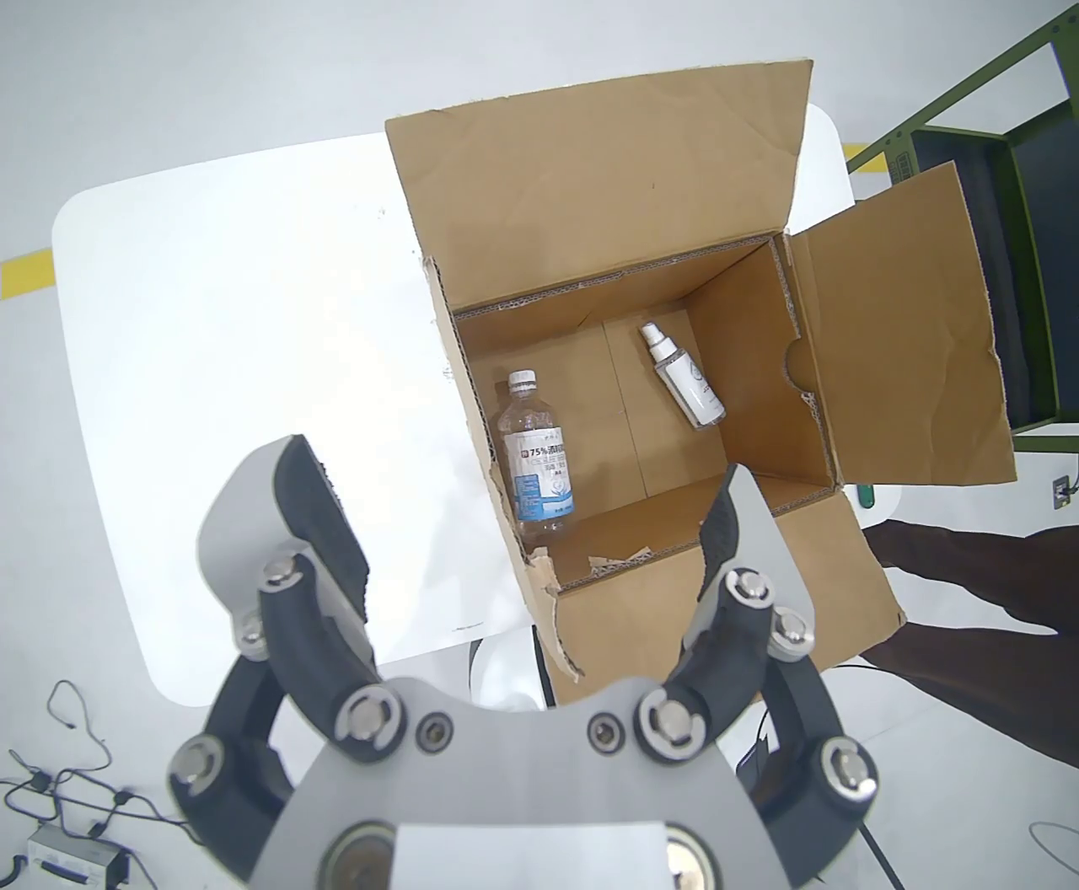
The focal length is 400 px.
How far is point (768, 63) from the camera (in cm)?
25.8
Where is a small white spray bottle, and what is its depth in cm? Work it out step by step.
Position in the image: (684, 379)
Edges: (646, 323), (714, 424)
Span in pixels = sqrt((714 - 646)^2 + (424 - 323)^2) = 122 px
True span ≈ 14.1 cm
Depth = focal length * true span / span in pixels = 400 * 14.1 / 122 = 46.2 cm
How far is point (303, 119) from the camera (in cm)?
101.8
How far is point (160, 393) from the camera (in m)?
0.417
